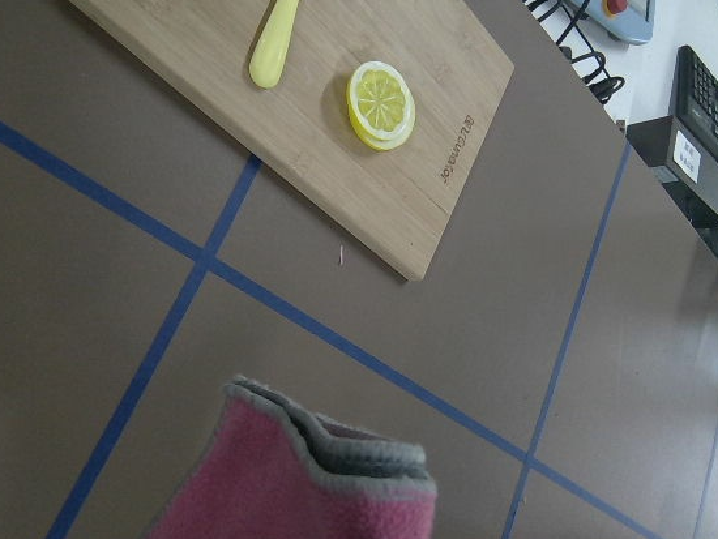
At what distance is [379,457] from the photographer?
5.63 inches

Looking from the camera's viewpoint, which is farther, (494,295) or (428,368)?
(494,295)

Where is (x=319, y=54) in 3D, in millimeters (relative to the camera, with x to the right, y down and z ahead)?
(-29, -155, 440)

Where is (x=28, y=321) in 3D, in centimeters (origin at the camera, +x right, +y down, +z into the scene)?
(-18.3, 2.9, 33.0)

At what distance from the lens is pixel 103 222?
1.173 feet

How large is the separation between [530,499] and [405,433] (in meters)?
0.189

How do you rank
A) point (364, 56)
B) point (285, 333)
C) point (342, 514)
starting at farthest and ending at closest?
point (364, 56)
point (285, 333)
point (342, 514)

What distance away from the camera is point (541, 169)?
2.056 ft

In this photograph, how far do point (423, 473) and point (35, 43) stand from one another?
0.328 metres

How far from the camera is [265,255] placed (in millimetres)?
425

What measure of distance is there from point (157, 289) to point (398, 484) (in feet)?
0.917

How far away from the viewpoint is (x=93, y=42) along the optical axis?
1.174 ft

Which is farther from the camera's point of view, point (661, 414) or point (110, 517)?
point (661, 414)

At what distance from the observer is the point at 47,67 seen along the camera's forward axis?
1.121 feet

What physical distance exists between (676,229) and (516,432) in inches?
15.75

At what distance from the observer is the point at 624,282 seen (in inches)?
28.42

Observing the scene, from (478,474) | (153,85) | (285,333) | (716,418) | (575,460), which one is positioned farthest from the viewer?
(716,418)

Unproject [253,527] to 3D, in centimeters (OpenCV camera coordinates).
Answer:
(-3.1, 7.5, 17.4)

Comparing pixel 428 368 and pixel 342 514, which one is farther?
pixel 428 368

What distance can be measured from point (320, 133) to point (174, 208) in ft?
0.393

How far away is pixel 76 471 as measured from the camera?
0.342 meters

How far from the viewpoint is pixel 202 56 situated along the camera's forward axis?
38.4 cm

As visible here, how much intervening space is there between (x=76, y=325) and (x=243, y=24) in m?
0.220
